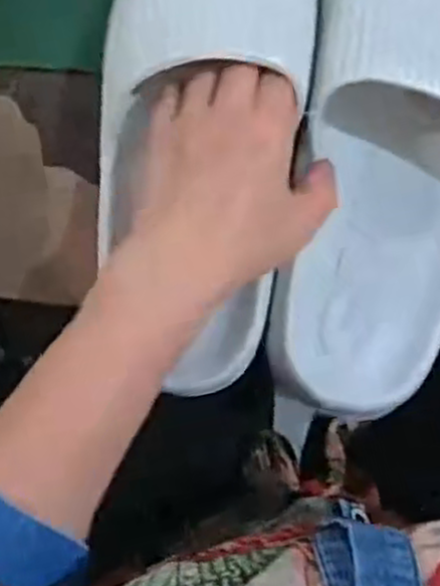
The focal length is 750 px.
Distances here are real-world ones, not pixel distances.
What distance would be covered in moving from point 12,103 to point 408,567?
1.016 feet

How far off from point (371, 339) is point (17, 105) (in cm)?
23.4

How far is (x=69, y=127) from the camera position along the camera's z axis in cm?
42.4

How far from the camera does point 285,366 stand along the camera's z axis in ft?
1.279

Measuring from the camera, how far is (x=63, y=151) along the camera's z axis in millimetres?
422

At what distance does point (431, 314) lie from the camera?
396 mm

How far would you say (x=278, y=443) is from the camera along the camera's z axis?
0.496 metres

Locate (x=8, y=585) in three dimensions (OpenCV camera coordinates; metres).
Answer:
(-0.084, 0.115, 0.300)

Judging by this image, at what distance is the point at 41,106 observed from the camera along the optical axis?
422mm

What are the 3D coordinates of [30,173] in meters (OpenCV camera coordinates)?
(-0.108, -0.068, 0.418)

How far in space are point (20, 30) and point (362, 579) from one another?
33.5cm

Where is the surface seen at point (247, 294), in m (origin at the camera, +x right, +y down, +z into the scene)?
(0.014, 0.000, 0.393)

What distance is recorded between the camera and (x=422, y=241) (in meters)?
0.402

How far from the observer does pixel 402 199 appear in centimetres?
40.5

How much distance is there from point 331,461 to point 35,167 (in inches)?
9.97

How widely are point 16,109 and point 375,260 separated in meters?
0.217

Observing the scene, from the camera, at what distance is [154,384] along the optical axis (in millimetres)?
350

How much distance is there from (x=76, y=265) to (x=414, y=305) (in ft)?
0.587
